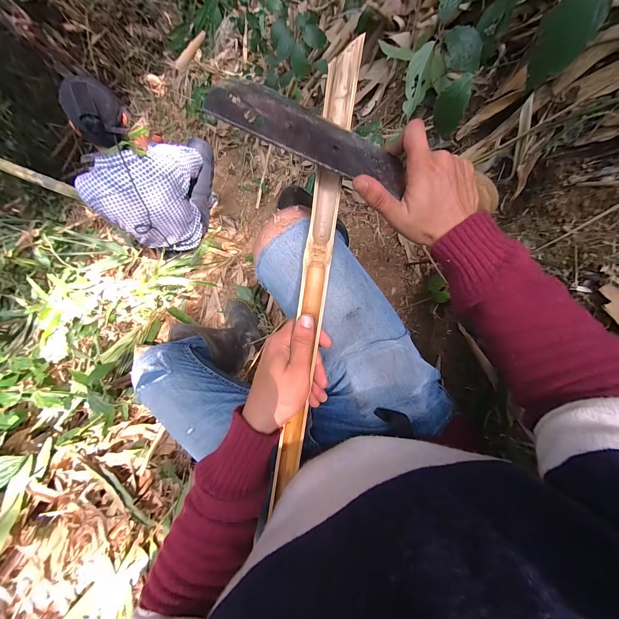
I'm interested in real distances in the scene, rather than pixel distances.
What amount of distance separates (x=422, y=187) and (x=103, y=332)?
143.1cm

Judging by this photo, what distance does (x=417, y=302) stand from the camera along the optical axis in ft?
2.22

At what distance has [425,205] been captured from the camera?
289 millimetres

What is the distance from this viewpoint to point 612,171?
14.88 inches

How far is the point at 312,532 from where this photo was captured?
224mm

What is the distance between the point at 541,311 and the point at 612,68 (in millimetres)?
422

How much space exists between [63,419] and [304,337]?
34.66 inches

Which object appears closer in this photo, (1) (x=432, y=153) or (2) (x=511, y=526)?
(2) (x=511, y=526)

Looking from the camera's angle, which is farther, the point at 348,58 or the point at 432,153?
the point at 348,58

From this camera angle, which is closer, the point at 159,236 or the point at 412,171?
the point at 412,171

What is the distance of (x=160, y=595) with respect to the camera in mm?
261

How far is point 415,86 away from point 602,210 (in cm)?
41.1

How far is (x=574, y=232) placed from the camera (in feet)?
1.26

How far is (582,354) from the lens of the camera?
24.6 cm

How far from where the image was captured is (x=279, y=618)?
167 mm

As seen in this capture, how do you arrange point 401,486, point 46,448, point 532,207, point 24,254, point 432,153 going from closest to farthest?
point 401,486 < point 432,153 < point 532,207 < point 46,448 < point 24,254

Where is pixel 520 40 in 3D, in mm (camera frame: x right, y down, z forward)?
(391, -498, 512)

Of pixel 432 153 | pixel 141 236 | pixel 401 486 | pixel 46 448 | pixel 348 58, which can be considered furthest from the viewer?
pixel 141 236

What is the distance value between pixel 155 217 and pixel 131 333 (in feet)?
1.88

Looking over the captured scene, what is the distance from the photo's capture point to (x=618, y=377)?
232mm

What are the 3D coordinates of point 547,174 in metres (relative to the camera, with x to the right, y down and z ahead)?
(0.399, -0.227, 0.464)

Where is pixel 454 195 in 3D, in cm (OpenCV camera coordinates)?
(15.2, -11.9, 28.9)

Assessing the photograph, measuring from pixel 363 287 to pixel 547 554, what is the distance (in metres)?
0.26
